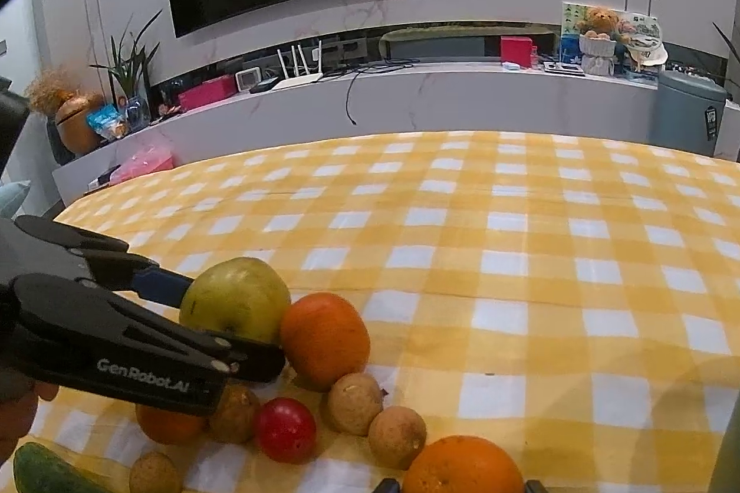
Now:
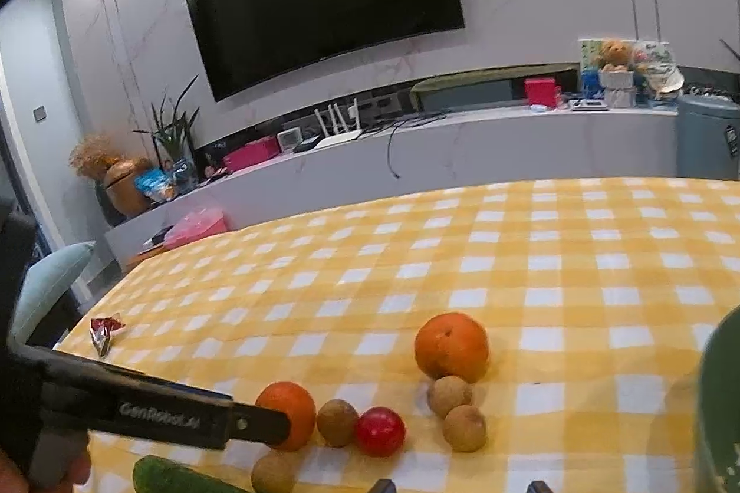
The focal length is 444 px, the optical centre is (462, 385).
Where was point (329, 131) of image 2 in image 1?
[289, 73]
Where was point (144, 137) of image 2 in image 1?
[100, 72]
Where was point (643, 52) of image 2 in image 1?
[629, 23]
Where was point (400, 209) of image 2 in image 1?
[347, 151]
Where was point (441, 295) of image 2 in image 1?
[380, 252]
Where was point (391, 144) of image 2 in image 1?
[351, 89]
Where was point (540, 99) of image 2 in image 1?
[514, 58]
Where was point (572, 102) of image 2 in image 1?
[548, 64]
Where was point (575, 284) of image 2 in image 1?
[543, 251]
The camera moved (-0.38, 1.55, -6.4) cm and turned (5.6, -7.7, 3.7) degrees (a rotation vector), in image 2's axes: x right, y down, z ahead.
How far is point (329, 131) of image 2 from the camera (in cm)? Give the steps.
Match in image 1: (289, 73)
Lens distortion: too large to triangulate
Depth: about 172.3 cm
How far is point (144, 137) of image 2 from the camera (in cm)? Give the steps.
Match in image 1: (100, 72)
Lens distortion: too large to triangulate
Depth: about 169.4 cm
